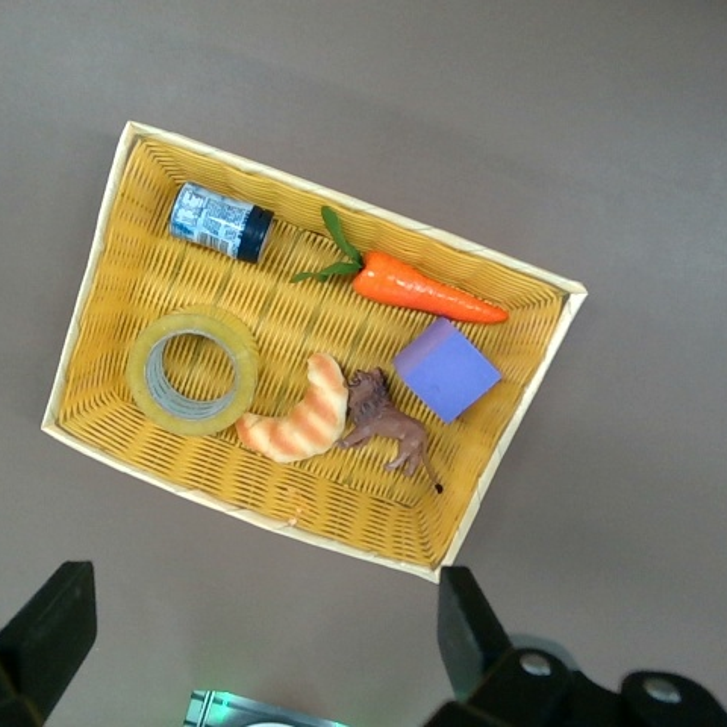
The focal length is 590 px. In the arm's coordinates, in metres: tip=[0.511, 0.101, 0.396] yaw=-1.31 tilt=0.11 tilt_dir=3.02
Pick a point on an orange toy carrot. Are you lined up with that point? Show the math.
Orange toy carrot: pixel (390, 280)
Spot straight below the gripper: (312, 338)
Gap right in the picture ≈ 0.067 m
Gap up in the picture ≈ 0.054 m
Picture right, in the arm's axes = (cos(yaw), sin(yaw)) = (cos(-1.31), sin(-1.31)) = (0.258, -0.966)
Picture up, in the arm's axes = (-sin(yaw), cos(yaw)) = (0.966, 0.258)
Move = gap right · picture right + gap up · picture up = 0.067 · (0.258, -0.966) + 0.054 · (0.966, 0.258) = (0.069, -0.051) m
New position = tip + move = (0.511, 0.101) + (0.069, -0.051) = (0.580, 0.050) m
Length of the move = √(0.069² + (-0.051)²) = 0.086 m
Lined up (within 0.02 m)? 0.086 ≥ 0.02, so no
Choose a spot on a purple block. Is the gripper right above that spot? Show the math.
Purple block: pixel (447, 371)
Spot straight below the gripper: (312, 338)
Gap right in the picture ≈ 0.113 m
Gap up in the picture ≈ -0.018 m
Picture right, in the arm's axes = (cos(yaw), sin(yaw)) = (cos(-1.31), sin(-1.31)) = (0.258, -0.966)
Picture up, in the arm's axes = (-sin(yaw), cos(yaw)) = (0.966, 0.258)
Move = gap right · picture right + gap up · picture up = 0.113 · (0.258, -0.966) + (-0.018) · (0.966, 0.258) = (0.012, -0.114) m
New position = tip + move = (0.511, 0.101) + (0.012, -0.114) = (0.523, -0.013) m
Length of the move = √(0.012² + (-0.114)²) = 0.115 m
Lined up (within 0.02 m)? 0.115 ≥ 0.02, so no
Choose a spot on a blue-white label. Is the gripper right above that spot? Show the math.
Blue-white label: pixel (208, 218)
Spot straight below the gripper: (312, 338)
Gap right in the picture ≈ -0.082 m
Gap up in the picture ≈ 0.108 m
Picture right, in the arm's axes = (cos(yaw), sin(yaw)) = (cos(-1.31), sin(-1.31)) = (0.258, -0.966)
Picture up, in the arm's axes = (-sin(yaw), cos(yaw)) = (0.966, 0.258)
Move = gap right · picture right + gap up · picture up = -0.082 · (0.258, -0.966) + 0.108 · (0.966, 0.258) = (0.083, 0.107) m
New position = tip + move = (0.511, 0.101) + (0.083, 0.107) = (0.594, 0.208) m
Length of the move = √(0.083² + 0.107²) = 0.135 m
Lined up (within 0.02 m)? 0.135 ≥ 0.02, so no
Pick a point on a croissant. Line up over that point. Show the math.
Croissant: pixel (293, 438)
Spot straight below the gripper: (312, 338)
Gap right in the picture ≈ -0.018 m
Gap up in the picture ≈ -0.087 m
Picture right, in the arm's axes = (cos(yaw), sin(yaw)) = (cos(-1.31), sin(-1.31)) = (0.258, -0.966)
Picture up, in the arm's axes = (-sin(yaw), cos(yaw)) = (0.966, 0.258)
Move = gap right · picture right + gap up · picture up = -0.018 · (0.258, -0.966) + (-0.087) · (0.966, 0.258) = (-0.089, -0.005) m
New position = tip + move = (0.511, 0.101) + (-0.089, -0.005) = (0.422, 0.096) m
Length of the move = √((-0.089)² + (-0.005)²) = 0.089 m
Lined up before moving (within 0.02 m)? 0.089 ≥ 0.02, so no
